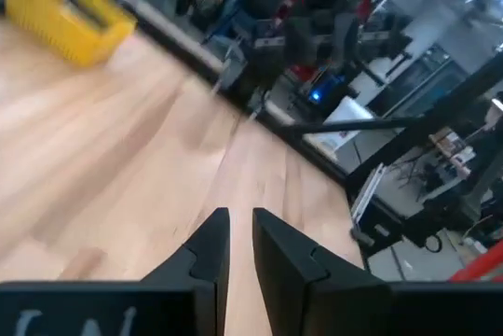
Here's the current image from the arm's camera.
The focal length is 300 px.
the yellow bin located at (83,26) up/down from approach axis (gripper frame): up: 10.0 cm
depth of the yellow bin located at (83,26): 40.1 cm
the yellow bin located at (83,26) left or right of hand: left
